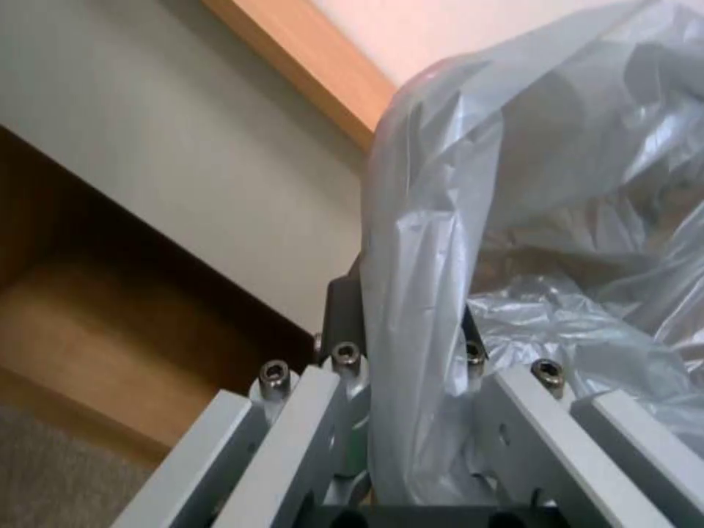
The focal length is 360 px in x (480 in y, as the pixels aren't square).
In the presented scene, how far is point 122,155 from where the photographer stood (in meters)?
0.271

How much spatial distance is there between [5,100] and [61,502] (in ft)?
1.034

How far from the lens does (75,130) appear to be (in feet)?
0.864

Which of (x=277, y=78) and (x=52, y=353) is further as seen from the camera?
(x=52, y=353)

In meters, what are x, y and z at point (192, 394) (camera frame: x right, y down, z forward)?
(-0.211, 0.130, 0.469)

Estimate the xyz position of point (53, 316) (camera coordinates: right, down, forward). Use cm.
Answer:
(-35.8, 4.8, 42.1)

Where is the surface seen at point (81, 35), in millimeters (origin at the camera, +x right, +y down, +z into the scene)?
(-184, -115, 239)

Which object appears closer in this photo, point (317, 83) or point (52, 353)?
point (317, 83)

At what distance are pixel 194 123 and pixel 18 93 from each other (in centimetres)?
12.3

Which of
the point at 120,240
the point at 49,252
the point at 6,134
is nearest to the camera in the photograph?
the point at 6,134

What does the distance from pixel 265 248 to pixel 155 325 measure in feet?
0.935

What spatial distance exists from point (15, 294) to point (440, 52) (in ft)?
2.018

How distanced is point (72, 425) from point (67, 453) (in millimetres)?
26

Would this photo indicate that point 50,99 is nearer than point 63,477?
Yes

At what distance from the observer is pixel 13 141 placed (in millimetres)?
321

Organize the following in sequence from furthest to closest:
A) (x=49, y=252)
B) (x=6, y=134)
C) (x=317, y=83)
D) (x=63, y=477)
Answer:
(x=49, y=252) → (x=63, y=477) → (x=6, y=134) → (x=317, y=83)

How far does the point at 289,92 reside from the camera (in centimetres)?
25.5

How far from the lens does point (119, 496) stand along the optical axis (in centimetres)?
41.3

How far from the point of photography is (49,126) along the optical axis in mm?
262

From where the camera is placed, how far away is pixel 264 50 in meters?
0.233

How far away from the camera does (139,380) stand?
43.7cm

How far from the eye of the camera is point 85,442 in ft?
1.350

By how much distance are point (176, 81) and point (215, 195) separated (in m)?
0.067
